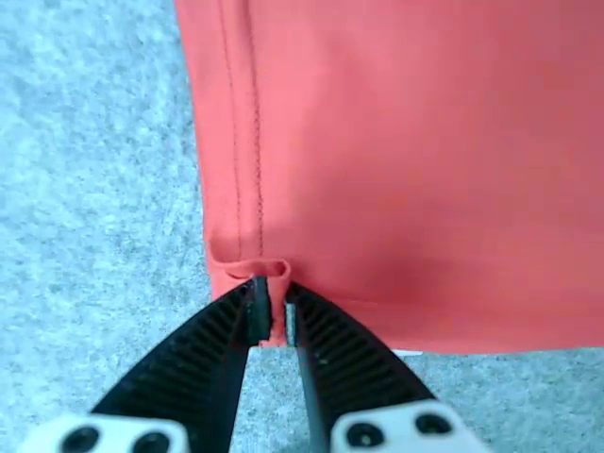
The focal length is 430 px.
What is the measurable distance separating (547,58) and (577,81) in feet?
0.038

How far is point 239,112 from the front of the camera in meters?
0.130

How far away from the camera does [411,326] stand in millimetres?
152

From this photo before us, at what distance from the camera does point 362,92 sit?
128 millimetres

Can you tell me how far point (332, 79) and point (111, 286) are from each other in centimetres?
10.8

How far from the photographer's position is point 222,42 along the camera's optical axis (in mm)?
122

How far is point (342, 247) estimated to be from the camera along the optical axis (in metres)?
0.147

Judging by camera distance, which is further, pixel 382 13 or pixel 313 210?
pixel 313 210

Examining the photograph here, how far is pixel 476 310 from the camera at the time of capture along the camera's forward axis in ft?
0.496

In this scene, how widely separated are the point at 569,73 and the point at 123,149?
13.6cm

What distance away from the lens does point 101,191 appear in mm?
145

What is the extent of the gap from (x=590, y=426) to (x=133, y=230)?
212 millimetres

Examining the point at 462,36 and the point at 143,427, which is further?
the point at 462,36

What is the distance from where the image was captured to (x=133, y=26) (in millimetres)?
125

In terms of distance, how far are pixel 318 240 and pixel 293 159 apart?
0.029 m

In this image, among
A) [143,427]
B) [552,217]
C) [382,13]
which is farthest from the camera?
[552,217]

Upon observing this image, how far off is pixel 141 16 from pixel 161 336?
4.51 inches

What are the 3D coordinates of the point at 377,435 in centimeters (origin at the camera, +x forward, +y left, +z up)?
(7.3, -1.5, -3.6)

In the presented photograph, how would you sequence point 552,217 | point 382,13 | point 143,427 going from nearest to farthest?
point 143,427 → point 382,13 → point 552,217

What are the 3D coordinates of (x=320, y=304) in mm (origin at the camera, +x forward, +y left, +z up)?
(115, -8, -22)

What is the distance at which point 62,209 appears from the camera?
14.8 cm

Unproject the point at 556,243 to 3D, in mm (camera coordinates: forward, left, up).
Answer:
(142, -87, -7)

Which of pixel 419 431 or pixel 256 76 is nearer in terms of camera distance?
pixel 419 431
